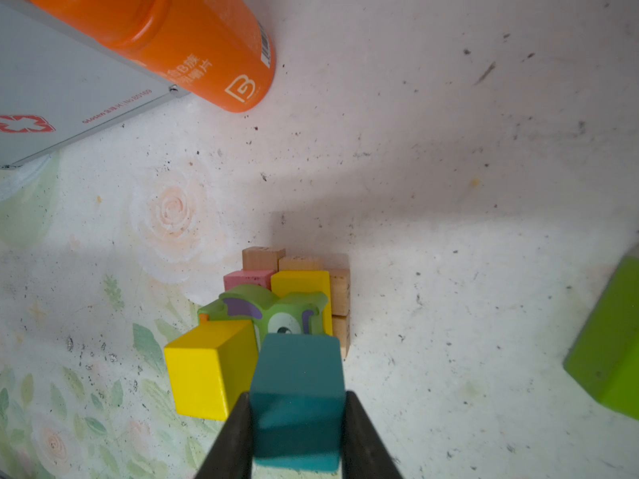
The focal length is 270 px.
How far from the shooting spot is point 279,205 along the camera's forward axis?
0.610 feet

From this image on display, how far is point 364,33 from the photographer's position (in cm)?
16.0

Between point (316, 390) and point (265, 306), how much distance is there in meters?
0.057

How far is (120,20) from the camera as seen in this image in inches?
3.63

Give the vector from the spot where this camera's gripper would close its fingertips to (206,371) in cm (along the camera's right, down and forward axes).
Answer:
(-3.7, -0.5, 1.2)

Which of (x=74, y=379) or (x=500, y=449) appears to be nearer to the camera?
(x=500, y=449)

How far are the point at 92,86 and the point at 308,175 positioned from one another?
144mm

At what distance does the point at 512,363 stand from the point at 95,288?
348 mm

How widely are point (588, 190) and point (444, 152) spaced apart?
0.066 metres

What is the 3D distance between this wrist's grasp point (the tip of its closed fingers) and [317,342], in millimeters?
22

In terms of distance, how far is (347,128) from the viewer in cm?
16.8

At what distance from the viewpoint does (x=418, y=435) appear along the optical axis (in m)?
0.178

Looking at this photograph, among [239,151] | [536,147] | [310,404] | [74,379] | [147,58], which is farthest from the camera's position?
[74,379]

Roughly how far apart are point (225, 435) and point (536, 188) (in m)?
0.172

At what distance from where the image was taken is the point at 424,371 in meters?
0.172

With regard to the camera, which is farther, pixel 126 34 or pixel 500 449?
pixel 500 449

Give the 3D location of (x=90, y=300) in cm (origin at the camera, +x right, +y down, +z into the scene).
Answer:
(-23.6, 5.9, 25.4)

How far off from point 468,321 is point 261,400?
133 mm

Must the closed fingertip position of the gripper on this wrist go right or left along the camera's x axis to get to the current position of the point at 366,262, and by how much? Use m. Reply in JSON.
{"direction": "right", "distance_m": 0.038}

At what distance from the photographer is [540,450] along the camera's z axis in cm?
16.0

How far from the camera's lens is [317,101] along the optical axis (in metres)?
0.171

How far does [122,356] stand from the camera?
0.252 m

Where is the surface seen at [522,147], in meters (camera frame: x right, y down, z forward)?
(0.101, -0.043, 0.147)

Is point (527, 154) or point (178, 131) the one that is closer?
point (527, 154)

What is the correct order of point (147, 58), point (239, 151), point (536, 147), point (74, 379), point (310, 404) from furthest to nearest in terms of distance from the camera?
1. point (74, 379)
2. point (239, 151)
3. point (536, 147)
4. point (147, 58)
5. point (310, 404)

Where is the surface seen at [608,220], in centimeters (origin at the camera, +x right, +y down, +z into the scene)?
(13.7, -0.8, 14.1)

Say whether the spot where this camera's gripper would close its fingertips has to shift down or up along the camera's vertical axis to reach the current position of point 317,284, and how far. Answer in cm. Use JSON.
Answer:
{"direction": "up", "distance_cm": 3.2}
